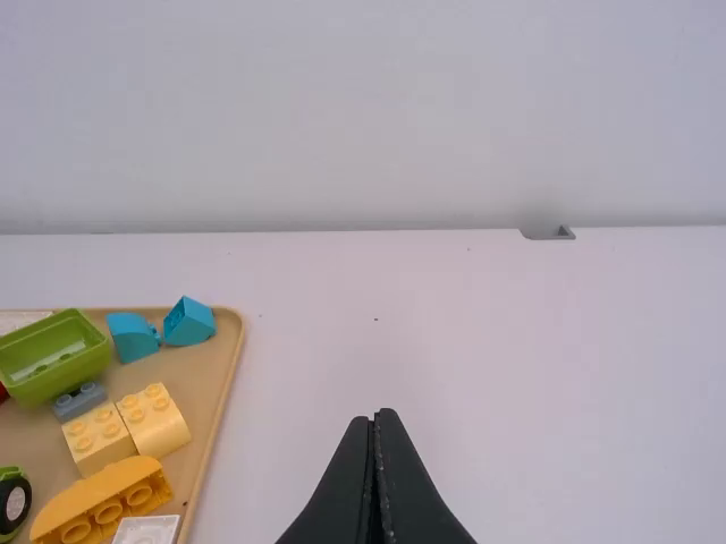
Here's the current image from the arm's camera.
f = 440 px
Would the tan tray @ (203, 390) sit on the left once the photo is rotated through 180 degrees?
No
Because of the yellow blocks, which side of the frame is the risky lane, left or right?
Left
